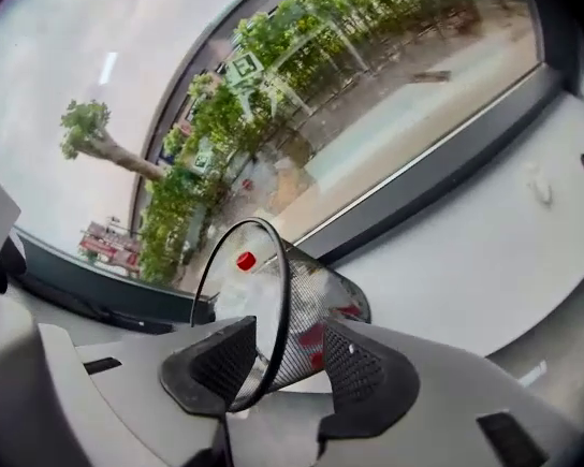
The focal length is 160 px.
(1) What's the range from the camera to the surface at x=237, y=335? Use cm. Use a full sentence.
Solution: The surface at x=237, y=335 lies at roughly 7.6 cm from the camera.
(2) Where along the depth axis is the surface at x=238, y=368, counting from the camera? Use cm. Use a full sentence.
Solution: The distance between the lens and the surface at x=238, y=368 is 7.4 cm.
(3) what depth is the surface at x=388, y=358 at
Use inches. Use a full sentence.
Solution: Looking through the camera, the surface at x=388, y=358 is about 1.9 in away.
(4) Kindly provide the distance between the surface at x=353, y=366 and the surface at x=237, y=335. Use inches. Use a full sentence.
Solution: Measured point to point, the surface at x=353, y=366 and the surface at x=237, y=335 are 2.4 in apart.
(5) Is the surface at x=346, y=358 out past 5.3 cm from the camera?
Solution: yes
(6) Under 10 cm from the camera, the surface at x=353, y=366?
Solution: yes
